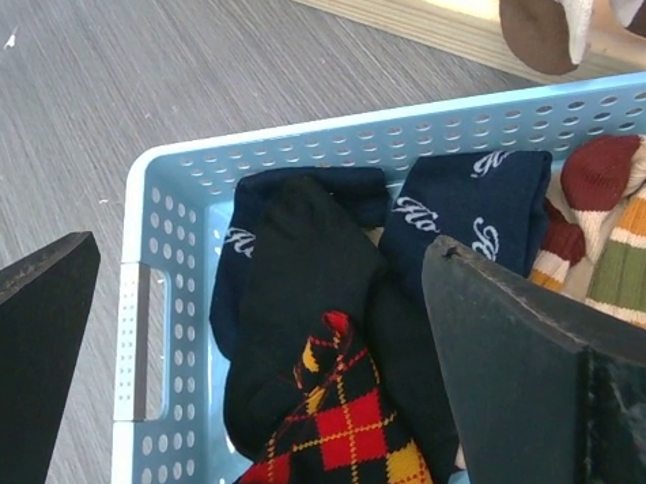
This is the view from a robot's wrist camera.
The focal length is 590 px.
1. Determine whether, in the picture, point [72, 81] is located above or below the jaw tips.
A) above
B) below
A)
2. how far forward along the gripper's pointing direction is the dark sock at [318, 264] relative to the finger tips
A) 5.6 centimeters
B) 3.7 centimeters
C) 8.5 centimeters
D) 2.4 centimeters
C)
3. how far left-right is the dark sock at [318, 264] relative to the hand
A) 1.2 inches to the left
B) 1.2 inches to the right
B)
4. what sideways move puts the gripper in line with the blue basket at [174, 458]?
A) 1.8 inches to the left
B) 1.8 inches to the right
A)
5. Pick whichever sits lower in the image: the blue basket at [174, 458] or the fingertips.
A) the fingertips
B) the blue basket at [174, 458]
B)
